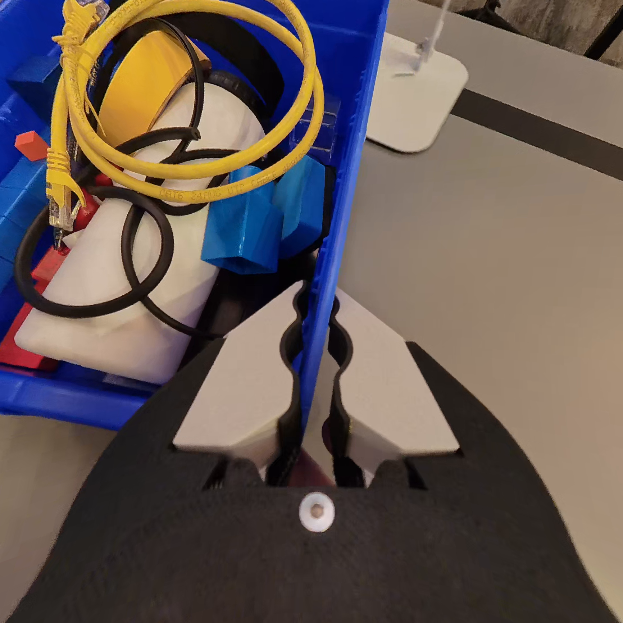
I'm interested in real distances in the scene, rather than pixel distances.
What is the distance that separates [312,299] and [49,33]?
0.247 metres

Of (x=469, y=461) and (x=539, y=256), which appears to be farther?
(x=539, y=256)

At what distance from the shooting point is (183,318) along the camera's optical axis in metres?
0.160

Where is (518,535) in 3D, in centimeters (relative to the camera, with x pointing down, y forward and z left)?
(3.9, 5.0, -3.6)

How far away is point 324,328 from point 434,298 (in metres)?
0.143

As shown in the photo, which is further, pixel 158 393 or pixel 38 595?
pixel 158 393

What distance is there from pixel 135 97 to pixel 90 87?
2.4 cm

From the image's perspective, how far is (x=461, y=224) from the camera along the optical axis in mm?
248

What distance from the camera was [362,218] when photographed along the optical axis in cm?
24.7

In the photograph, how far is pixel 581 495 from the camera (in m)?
0.175

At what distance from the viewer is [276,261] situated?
16.3 cm

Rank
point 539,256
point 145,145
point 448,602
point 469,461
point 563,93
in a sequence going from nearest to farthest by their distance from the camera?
point 448,602 → point 469,461 → point 145,145 → point 539,256 → point 563,93

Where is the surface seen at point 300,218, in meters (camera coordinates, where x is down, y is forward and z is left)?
(-0.050, 0.155, 0.005)

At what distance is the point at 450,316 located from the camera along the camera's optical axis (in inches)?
8.53

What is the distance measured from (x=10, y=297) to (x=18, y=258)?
6.8cm

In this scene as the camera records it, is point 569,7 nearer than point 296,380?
No

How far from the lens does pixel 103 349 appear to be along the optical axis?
14.3 cm

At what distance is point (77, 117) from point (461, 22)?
18.24 inches

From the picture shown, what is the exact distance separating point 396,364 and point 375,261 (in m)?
0.160

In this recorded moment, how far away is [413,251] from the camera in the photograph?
237 millimetres

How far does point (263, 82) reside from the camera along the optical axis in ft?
0.671

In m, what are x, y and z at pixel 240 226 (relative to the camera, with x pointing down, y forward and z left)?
(-0.043, 0.147, 0.035)

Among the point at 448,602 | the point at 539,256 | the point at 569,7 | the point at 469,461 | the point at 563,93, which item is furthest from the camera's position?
the point at 569,7
